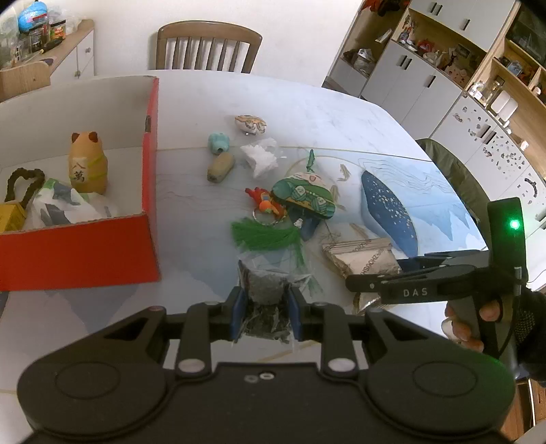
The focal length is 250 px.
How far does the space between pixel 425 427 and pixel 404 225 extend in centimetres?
38.7

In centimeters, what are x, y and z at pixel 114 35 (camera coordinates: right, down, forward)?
(-60.9, -77.9, 65.5)

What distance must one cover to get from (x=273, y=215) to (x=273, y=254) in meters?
0.049

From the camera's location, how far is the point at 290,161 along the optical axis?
0.367 m

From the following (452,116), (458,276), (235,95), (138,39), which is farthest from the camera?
(452,116)

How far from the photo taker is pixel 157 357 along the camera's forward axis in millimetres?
73

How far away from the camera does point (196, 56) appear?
84.1 centimetres

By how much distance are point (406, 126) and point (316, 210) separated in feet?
6.389

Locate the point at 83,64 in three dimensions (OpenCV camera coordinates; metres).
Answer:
(-0.544, -0.494, 0.485)

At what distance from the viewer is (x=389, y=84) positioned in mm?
1741

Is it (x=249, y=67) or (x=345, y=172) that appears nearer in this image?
(x=345, y=172)

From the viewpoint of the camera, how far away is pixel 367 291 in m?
0.230

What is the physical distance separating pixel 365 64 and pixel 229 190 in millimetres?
2440

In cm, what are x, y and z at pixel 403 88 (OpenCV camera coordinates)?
(107.5, -115.0, 163.0)

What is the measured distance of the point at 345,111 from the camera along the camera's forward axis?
53.4 cm

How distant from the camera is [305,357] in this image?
208 millimetres

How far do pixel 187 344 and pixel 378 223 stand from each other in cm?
34.2

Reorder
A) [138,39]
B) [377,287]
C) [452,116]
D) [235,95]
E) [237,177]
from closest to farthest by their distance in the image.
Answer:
[377,287] < [237,177] < [235,95] < [138,39] < [452,116]

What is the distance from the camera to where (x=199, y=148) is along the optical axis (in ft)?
1.105

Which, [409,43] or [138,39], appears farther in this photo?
[409,43]

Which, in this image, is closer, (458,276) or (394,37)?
(458,276)

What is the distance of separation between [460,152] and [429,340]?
1962 millimetres

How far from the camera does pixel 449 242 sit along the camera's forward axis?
0.397 metres
